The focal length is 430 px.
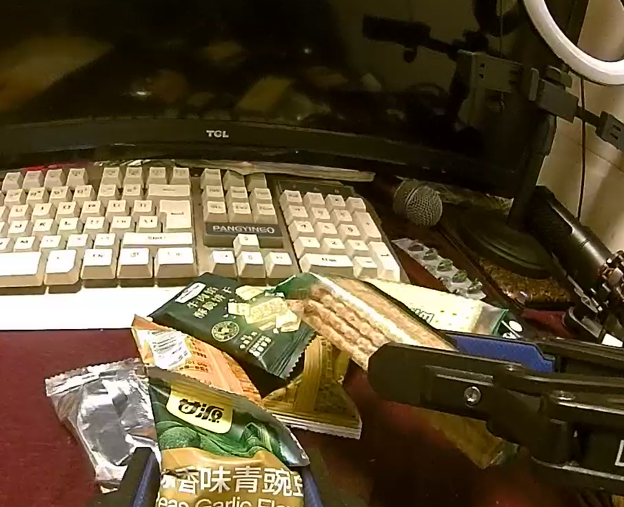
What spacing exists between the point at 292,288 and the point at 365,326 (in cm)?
3.2

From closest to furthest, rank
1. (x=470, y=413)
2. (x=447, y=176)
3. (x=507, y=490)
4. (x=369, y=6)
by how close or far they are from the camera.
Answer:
(x=470, y=413) → (x=507, y=490) → (x=369, y=6) → (x=447, y=176)

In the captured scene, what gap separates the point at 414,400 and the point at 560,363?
80mm

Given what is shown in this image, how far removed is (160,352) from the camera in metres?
0.174

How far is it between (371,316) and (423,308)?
0.102 meters

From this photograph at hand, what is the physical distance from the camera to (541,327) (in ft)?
1.068

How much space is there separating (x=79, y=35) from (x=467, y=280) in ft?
1.251

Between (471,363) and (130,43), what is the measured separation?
1.038 ft

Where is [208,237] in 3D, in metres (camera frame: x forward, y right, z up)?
(0.293, -0.072, 0.012)

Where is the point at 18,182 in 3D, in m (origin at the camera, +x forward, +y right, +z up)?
(0.282, -0.229, 0.071)

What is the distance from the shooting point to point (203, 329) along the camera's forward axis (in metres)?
0.213

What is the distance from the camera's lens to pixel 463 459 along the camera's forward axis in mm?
196

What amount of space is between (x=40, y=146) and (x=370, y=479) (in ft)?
1.137

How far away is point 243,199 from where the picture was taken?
32.4 cm

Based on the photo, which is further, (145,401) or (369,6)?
(369,6)

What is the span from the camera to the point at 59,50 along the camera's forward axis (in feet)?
0.865

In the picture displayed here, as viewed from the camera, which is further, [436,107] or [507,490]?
[436,107]

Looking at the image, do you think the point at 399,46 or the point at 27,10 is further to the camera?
the point at 399,46

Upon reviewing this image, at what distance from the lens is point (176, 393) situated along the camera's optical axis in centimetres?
10.7

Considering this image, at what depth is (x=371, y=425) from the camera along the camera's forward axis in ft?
0.667

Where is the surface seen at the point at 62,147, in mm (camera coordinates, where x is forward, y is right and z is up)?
(308, -203, 100)

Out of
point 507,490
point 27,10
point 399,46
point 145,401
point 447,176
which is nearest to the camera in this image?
point 145,401

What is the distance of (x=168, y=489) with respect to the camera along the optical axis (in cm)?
8.7
